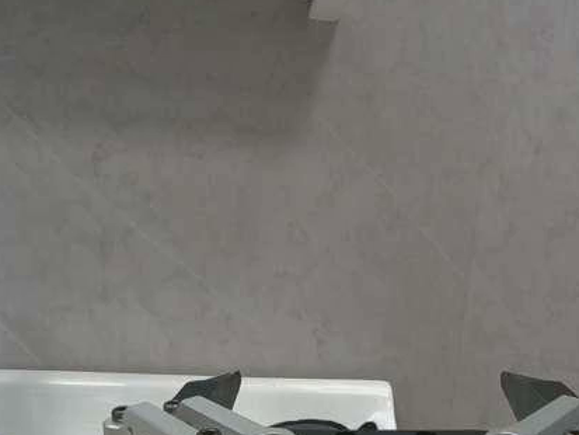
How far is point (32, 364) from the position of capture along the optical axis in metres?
0.58

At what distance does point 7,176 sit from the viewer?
0.55 m

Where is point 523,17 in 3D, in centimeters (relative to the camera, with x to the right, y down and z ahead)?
(23.8, -20.3, 54.6)

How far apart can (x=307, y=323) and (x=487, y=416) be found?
0.811 ft

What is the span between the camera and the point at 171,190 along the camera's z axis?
559 mm

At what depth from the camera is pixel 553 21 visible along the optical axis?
54.8 centimetres

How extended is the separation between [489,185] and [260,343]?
0.30 metres

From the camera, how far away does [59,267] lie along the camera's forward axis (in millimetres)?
566

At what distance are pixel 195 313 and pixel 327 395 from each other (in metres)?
0.16

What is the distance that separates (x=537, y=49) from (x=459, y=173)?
14.9 cm

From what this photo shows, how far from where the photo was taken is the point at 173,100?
1.791 feet

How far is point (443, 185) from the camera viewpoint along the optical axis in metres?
0.57

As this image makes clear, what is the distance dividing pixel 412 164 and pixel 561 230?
0.19 meters

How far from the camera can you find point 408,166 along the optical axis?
565mm

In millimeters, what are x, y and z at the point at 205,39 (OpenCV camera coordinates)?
(-78, -167, 538)

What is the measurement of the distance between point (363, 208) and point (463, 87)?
0.525 feet

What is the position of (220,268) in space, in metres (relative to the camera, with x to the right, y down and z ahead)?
(-0.070, 0.054, 0.573)

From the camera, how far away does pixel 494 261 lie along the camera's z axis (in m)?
0.58
